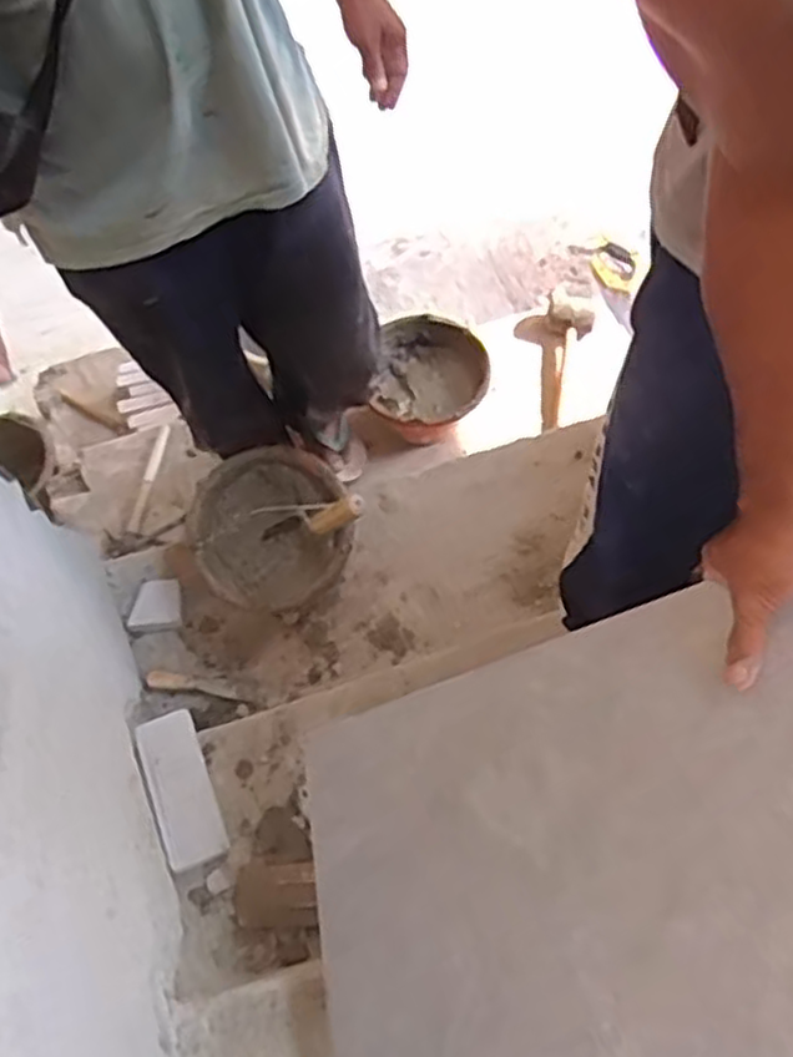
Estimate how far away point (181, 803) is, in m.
1.15
